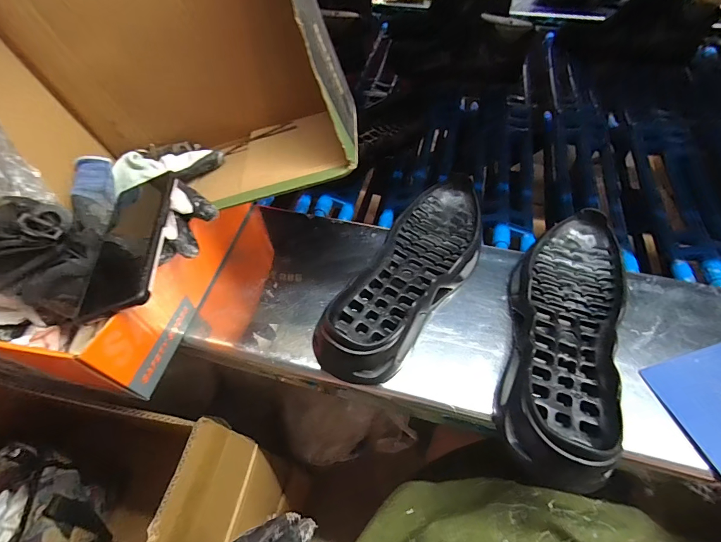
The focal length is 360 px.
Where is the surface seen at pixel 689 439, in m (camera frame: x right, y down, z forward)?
(0.320, 0.164, 0.351)

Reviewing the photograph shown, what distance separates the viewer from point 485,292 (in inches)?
17.86

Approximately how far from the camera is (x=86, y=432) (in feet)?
2.26

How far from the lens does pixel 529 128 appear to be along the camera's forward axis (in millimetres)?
696

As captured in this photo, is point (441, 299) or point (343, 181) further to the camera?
point (343, 181)

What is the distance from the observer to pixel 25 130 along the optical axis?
391 millimetres

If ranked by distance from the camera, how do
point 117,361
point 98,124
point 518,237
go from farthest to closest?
1. point 518,237
2. point 98,124
3. point 117,361

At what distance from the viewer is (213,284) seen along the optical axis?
47.4 centimetres

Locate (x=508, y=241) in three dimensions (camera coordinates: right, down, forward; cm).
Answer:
(21.9, -4.3, 53.3)

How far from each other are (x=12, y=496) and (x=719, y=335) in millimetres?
1064

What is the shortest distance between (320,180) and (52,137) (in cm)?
32.5

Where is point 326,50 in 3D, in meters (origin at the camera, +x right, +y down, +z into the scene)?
(-0.032, -0.209, 0.343)

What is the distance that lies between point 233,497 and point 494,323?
43.2 centimetres

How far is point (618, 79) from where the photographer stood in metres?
0.81

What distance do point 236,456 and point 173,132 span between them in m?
0.44

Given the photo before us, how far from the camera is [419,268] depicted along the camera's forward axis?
1.495 feet

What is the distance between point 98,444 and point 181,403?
0.24 m

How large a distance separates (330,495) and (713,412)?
825 mm

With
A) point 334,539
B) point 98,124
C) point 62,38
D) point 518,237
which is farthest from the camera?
point 334,539

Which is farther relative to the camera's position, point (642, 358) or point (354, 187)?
point (354, 187)

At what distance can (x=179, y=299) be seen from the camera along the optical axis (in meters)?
0.40

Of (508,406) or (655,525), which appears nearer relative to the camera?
(508,406)

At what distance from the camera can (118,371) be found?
1.096 feet
